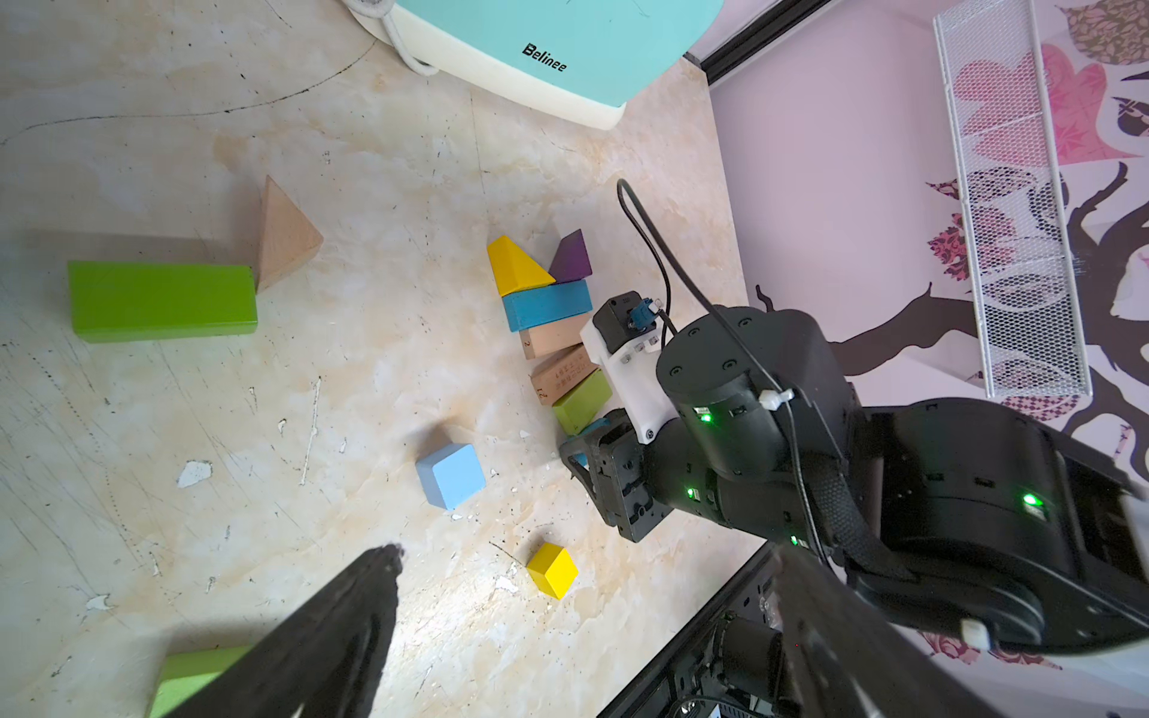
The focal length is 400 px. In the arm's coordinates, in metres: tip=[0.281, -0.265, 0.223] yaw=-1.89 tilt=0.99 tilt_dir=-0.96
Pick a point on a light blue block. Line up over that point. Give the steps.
Light blue block: pixel (452, 480)
Going straight down, the gripper lands at: (349, 502)
Error right in the image ≈ 0.052 m
Error up in the image ≈ 0.012 m
Image right, in the arm's axes = (cos(yaw), sin(yaw)) = (cos(-1.89), sin(-1.89)) = (-0.314, -0.949)
Image up, in the arm's axes = (-sin(yaw), cos(yaw)) = (0.949, -0.314)
Move = error right * image right + error up * image up = 0.052 * (-0.314, -0.949) + 0.012 * (0.949, -0.314) = (-0.005, -0.053) m
Target = tip + move = (0.281, -0.265) + (-0.005, -0.053) = (0.276, -0.318) m
Distance to move = sqrt((-0.005)^2 + (-0.053)^2) = 0.053 m
Lined up to begin with (within 0.02 m)? 0.053 >= 0.02, so no
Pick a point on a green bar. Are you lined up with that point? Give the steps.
Green bar: pixel (133, 303)
Going straight down, the gripper lands at: (349, 502)
Error right in the image ≈ -0.104 m
Error up in the image ≈ 0.086 m
Image right, in the arm's axes = (cos(yaw), sin(yaw)) = (cos(-1.89), sin(-1.89)) = (-0.314, -0.949)
Image up, in the arm's axes = (-sin(yaw), cos(yaw)) = (0.949, -0.314)
Move = error right * image right + error up * image up = -0.104 * (-0.314, -0.949) + 0.086 * (0.949, -0.314) = (0.114, 0.072) m
Target = tip + move = (0.281, -0.265) + (0.114, 0.072) = (0.395, -0.193) m
Distance to move = sqrt(0.114^2 + 0.072^2) = 0.135 m
Lined up (within 0.02 m)? 0.135 >= 0.02, so no
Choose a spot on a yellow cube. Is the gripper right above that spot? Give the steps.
Yellow cube: pixel (552, 569)
Going straight down, the gripper lands at: (349, 502)
Error right in the image ≈ 0.142 m
Error up in the image ≈ -0.053 m
Image right, in the arm's axes = (cos(yaw), sin(yaw)) = (cos(-1.89), sin(-1.89)) = (-0.314, -0.949)
Image up, in the arm's axes = (-sin(yaw), cos(yaw)) = (0.949, -0.314)
Move = error right * image right + error up * image up = 0.142 * (-0.314, -0.949) + (-0.053) * (0.949, -0.314) = (-0.095, -0.118) m
Target = tip + move = (0.281, -0.265) + (-0.095, -0.118) = (0.186, -0.383) m
Distance to move = sqrt((-0.095)^2 + (-0.118)^2) = 0.151 m
Lined up (within 0.02 m)? 0.151 >= 0.02, so no
